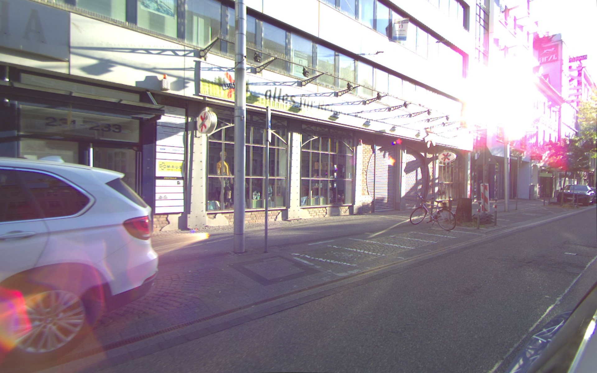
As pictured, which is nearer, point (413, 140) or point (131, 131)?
point (131, 131)

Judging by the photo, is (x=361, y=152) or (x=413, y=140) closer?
(x=361, y=152)

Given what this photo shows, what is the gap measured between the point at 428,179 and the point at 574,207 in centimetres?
1043

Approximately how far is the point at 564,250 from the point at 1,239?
9704 mm

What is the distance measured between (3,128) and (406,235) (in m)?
9.78

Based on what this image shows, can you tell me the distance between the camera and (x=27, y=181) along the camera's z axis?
2.70 metres

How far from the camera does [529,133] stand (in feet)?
97.5

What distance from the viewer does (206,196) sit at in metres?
11.3

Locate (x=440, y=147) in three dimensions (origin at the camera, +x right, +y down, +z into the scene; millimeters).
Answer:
(8873, -2059, 18786)

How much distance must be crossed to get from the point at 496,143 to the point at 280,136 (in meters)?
20.6

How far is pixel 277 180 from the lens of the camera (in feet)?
37.7

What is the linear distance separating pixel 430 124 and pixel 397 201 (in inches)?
180

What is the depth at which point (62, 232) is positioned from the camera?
2757 millimetres

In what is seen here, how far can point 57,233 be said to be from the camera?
8.93ft

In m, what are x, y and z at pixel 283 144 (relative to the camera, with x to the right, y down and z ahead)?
(-0.42, -1.38, 11.57)

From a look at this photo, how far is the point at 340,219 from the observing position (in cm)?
1145

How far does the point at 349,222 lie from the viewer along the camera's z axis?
35.7 feet

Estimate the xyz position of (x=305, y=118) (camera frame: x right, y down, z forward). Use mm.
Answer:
(408, -2315, 11616)

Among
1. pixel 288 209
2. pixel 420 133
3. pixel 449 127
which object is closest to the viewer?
pixel 288 209

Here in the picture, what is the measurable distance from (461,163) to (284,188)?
15.2m

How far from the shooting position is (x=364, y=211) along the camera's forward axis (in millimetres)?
14266

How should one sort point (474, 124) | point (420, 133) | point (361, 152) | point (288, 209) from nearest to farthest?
point (288, 209) < point (361, 152) < point (420, 133) < point (474, 124)

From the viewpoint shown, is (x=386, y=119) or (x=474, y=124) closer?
(x=386, y=119)
